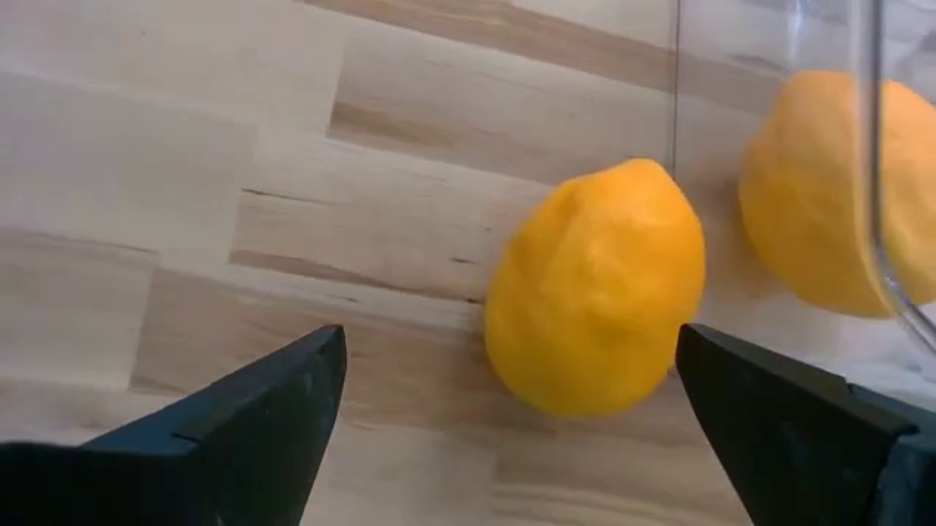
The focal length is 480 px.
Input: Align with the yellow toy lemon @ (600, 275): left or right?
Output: right
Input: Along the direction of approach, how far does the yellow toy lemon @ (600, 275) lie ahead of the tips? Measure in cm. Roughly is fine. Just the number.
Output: 2
